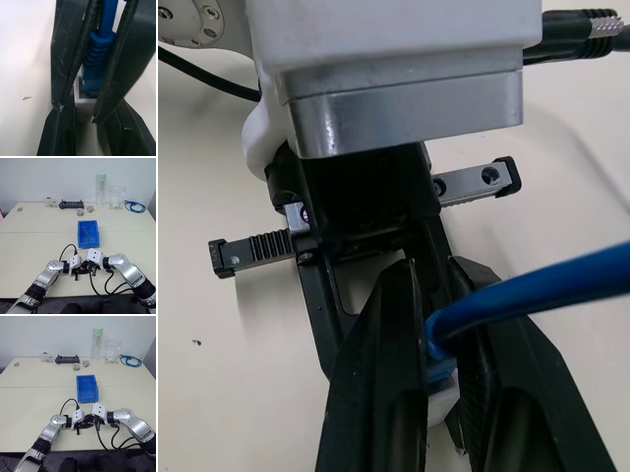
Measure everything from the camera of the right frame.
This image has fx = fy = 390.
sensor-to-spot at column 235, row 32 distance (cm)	15.3
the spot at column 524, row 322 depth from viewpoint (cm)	7.2
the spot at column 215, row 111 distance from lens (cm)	18.3
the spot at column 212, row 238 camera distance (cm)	15.3
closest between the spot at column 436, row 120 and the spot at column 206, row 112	spot at column 436, row 120
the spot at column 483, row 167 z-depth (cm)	13.1
